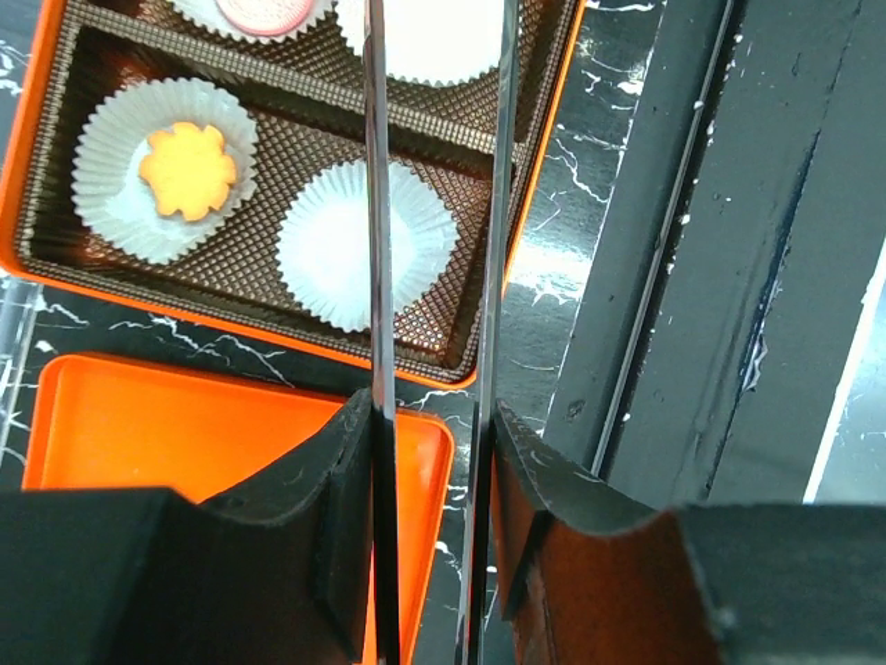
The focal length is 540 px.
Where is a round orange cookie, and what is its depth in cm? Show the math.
Position in the image: (188, 172)
Edges: (170, 132), (209, 212)
Size in the image = sqrt((209 - 170)^2 + (212 - 132)^2) = 89 px
Physical size: about 3.9 cm
Depth = focal length * physical size / size in the image = 540 * 3.9 / 89 = 23.7 cm
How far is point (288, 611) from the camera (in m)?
0.051
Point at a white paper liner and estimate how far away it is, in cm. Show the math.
Position in the image: (115, 204)
Edges: (94, 231), (230, 95)
Size in the image = sqrt((230 - 94)^2 + (231 - 95)^2) = 192 px
Physical size: about 8.4 cm
Depth = focal length * physical size / size in the image = 540 * 8.4 / 192 = 23.6 cm
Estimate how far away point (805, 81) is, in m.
0.292
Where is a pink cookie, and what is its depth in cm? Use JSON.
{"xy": [266, 21], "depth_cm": 22.9}
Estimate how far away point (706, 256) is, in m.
0.296
